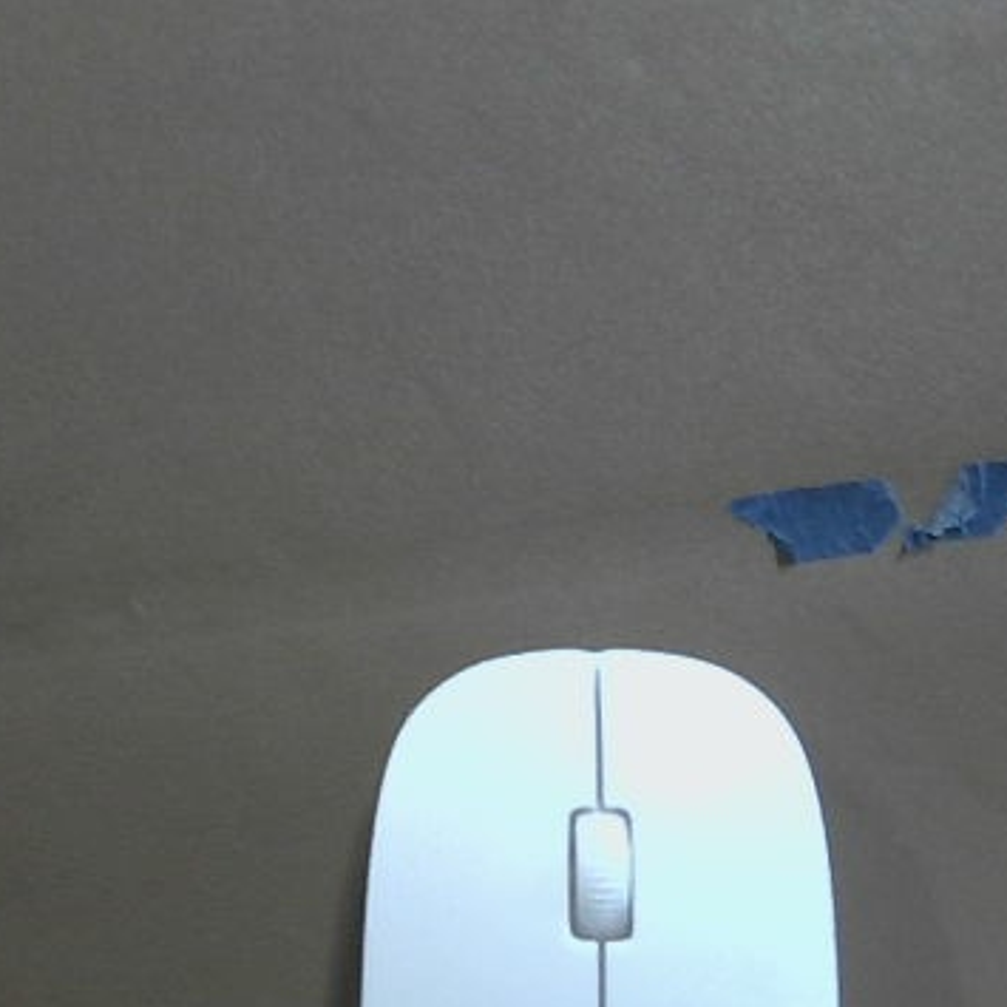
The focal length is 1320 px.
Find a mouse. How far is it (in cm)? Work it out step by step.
Position in the image: (602, 954)
Opposite edges: (361, 978), (835, 978)
Size in the image = 835 − 361 = 474 px
True size ≈ 5.6 cm
Depth = focal length × true size / size in the image = 1320 × 5.6 / 474 = 15.6 cm
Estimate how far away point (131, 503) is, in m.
0.179
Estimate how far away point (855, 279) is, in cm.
17.8
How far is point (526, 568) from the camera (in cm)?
17.9
